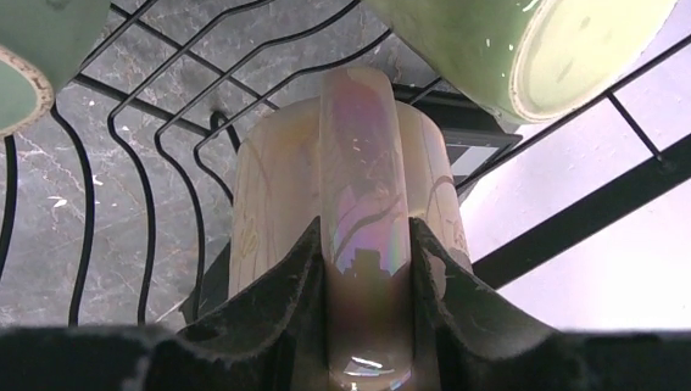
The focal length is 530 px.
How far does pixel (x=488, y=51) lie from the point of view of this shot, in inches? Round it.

I'd say 5 in.

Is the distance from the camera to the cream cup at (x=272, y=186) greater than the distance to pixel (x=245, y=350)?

Yes.

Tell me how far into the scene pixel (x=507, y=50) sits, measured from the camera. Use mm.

Approximately 136 mm.

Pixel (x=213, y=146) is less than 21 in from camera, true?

Yes.

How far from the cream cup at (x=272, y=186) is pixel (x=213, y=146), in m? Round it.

Roughly 0.16 m in a straight line.

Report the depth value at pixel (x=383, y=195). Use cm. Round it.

About 12 cm.

